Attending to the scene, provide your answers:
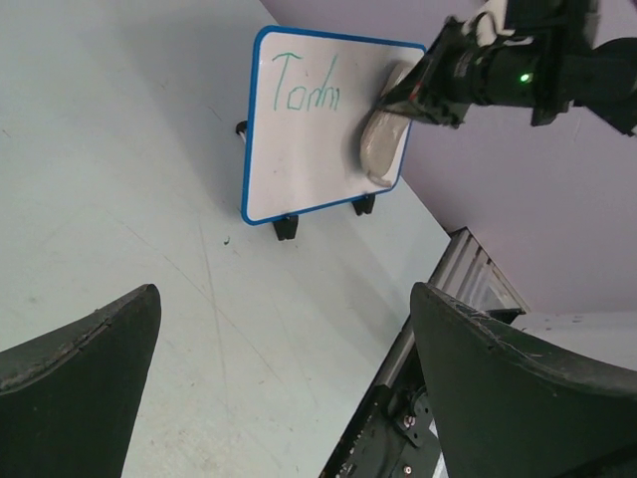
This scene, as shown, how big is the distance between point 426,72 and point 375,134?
0.11m

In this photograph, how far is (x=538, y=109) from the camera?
39.6cm

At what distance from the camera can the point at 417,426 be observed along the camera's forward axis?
0.54 metres

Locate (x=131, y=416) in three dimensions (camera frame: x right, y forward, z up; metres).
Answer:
(-0.053, 0.118, -0.050)

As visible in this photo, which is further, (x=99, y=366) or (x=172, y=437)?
(x=172, y=437)

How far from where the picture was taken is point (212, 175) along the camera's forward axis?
1.680 feet

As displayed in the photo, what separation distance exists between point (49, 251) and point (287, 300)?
256 millimetres

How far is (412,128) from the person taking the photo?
2.501 ft

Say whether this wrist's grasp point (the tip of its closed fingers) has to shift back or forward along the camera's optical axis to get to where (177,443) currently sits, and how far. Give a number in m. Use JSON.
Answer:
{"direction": "forward", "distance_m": 0.229}

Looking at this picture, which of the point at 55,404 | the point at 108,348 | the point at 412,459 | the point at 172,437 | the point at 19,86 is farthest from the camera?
the point at 412,459

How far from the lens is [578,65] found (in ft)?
1.15

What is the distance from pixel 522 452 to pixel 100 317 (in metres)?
0.10

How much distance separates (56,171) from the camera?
1.313 ft

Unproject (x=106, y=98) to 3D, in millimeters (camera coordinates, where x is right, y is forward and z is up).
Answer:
(-239, 463, 158)

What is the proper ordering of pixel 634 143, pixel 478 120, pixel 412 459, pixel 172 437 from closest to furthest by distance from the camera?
1. pixel 172 437
2. pixel 412 459
3. pixel 634 143
4. pixel 478 120

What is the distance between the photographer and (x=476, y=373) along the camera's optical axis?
98mm

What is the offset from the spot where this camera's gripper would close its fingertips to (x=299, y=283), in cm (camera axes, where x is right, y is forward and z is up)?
(-1.3, 38.2, -3.7)

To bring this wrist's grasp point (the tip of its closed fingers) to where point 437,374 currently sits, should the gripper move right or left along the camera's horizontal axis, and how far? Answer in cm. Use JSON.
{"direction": "right", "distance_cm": 4.6}

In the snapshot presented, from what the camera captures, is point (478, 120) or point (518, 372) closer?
point (518, 372)

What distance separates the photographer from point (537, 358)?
8.4cm

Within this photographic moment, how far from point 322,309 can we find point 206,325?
0.16m

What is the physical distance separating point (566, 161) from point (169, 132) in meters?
0.58

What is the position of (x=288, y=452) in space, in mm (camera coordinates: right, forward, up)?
(-32, 440, -221)

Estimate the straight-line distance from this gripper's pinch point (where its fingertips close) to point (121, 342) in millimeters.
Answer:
57

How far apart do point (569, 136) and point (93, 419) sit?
28.39 inches

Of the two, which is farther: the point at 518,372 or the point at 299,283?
the point at 299,283

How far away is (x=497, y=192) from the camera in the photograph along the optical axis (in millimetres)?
749
